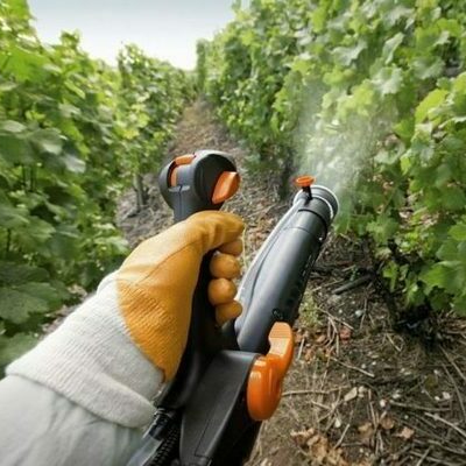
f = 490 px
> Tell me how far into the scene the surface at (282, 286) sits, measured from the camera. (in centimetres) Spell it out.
Fifty-nine centimetres.
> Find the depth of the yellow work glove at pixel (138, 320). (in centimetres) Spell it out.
Thirty-five centimetres.
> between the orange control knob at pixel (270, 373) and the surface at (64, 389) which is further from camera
The orange control knob at pixel (270, 373).
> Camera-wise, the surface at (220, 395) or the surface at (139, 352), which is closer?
The surface at (139, 352).
